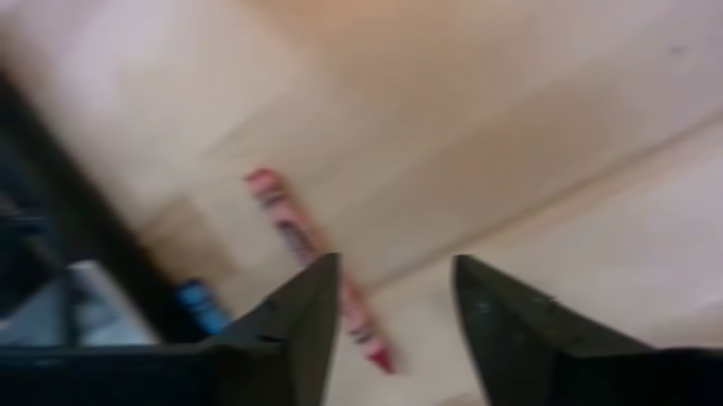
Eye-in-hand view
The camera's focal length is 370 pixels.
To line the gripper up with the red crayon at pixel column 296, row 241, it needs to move 1.4 in left.
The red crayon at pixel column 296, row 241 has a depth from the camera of 5.4 in.
